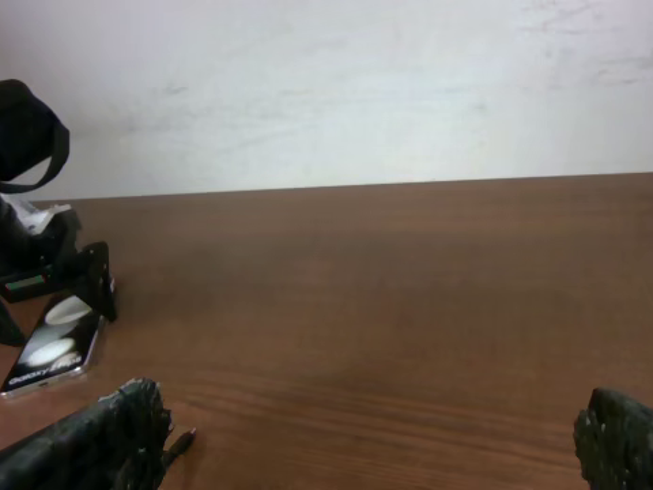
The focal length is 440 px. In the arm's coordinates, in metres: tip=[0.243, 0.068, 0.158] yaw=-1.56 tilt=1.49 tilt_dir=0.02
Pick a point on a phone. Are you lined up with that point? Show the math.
Phone: at (52, 360)
Where the gripper would land if it went straight down: below the image
Error right in the image ≈ -0.332 m
Error up in the image ≈ 0.233 m
Image right, in the arm's axes = (cos(yaw), sin(yaw)) = (cos(-1.56), sin(-1.56)) = (0.011, -1.000)
Image up, in the arm's axes = (-sin(yaw), cos(yaw)) = (1.000, 0.011)
Move = error right × image right + error up × image up = -0.332 × (0.011, -1.000) + 0.233 × (1.000, 0.011) = (0.229, 0.335) m
New position = tip + move = (0.243, 0.068) + (0.229, 0.335) = (0.472, 0.403) m
Length of the move = √(0.229² + 0.335²) = 0.406 m
Lined up (within 0.02 m)? 0.406 ≥ 0.02, so no
